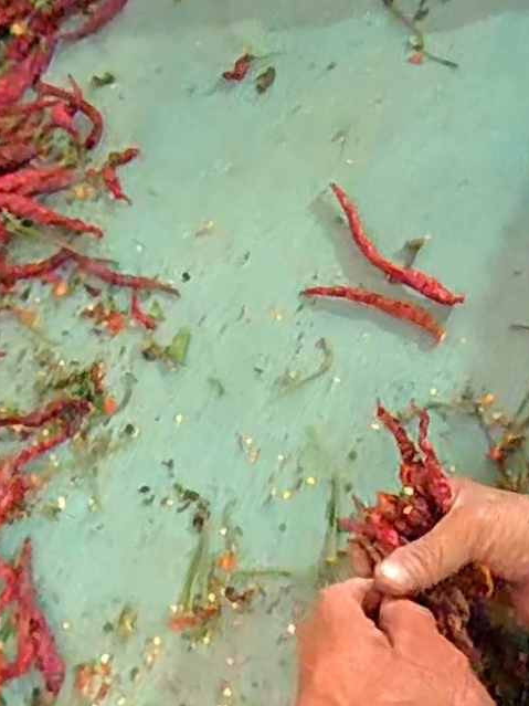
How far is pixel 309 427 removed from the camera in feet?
1.420

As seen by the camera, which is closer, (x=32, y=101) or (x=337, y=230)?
(x=337, y=230)

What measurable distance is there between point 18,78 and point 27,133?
0.054 metres

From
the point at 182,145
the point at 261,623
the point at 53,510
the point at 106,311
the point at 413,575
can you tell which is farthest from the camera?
the point at 182,145

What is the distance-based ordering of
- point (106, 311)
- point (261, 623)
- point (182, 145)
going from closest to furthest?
point (261, 623) → point (106, 311) → point (182, 145)

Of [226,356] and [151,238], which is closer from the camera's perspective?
[226,356]

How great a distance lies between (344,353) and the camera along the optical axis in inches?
17.77

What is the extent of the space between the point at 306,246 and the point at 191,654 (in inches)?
10.36

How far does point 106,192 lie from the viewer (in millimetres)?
523

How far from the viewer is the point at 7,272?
0.499 metres

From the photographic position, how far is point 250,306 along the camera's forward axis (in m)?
0.474

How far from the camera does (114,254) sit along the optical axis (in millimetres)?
502

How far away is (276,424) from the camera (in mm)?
436

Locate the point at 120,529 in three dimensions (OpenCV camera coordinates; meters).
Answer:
(-0.083, 0.102, 0.421)

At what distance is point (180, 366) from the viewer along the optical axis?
18.01 inches

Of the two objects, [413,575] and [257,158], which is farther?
[257,158]

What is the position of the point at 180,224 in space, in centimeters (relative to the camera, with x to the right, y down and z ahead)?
(-5.9, -9.0, 51.2)

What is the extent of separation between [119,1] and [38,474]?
0.401 meters

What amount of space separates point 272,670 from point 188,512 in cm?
9.8

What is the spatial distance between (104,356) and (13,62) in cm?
27.4

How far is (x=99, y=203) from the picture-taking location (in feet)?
1.704

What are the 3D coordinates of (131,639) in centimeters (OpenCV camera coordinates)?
(-7.2, 15.5, 39.4)

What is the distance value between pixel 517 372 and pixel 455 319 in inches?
1.96
